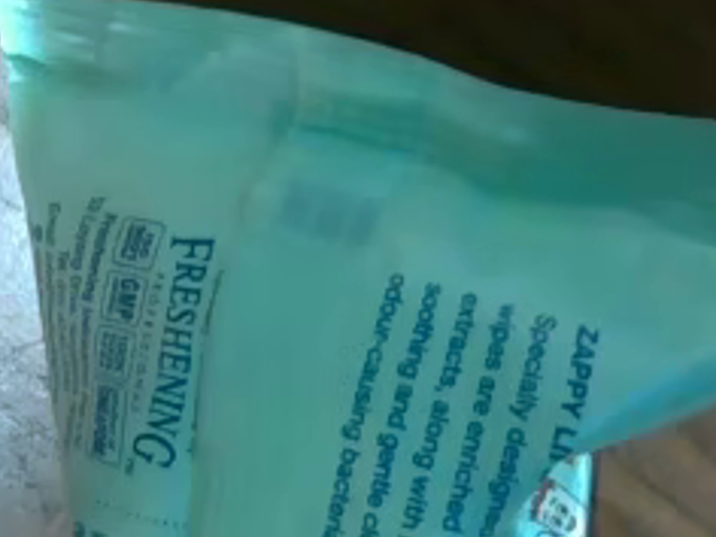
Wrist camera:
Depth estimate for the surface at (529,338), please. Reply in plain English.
Measured from the camera, the surface at (529,338) is 7.8 cm away.
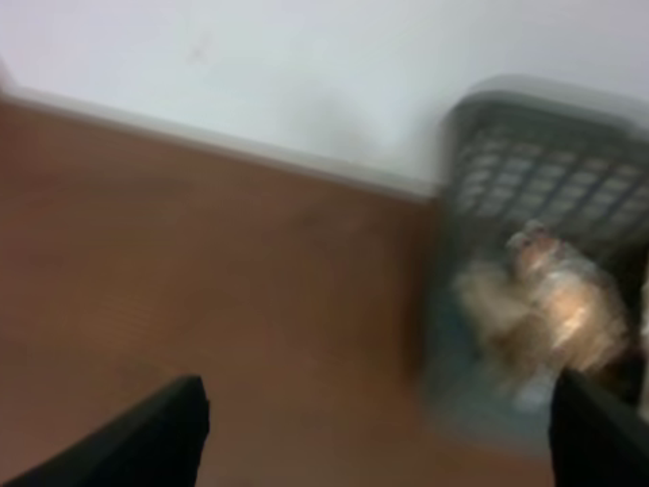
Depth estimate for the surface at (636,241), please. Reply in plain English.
Measured from the camera, the surface at (636,241) is 50.5 cm away.
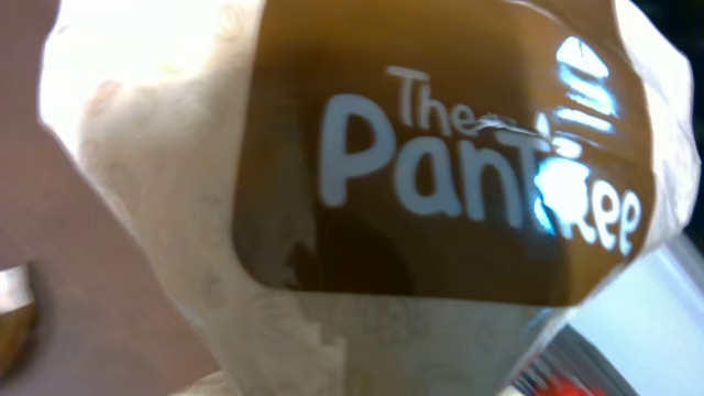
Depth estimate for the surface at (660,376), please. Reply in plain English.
Measured from the camera, the surface at (660,376) is 50.3 cm away.
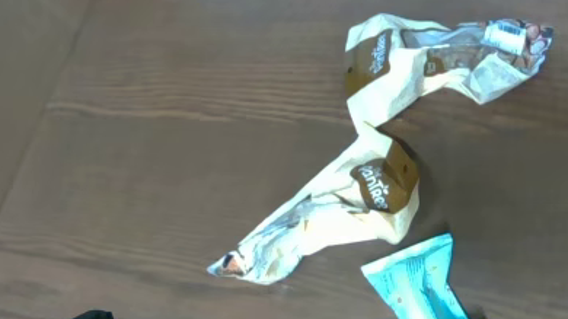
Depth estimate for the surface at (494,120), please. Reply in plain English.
Measured from the camera, the surface at (494,120) is 45.8 cm away.
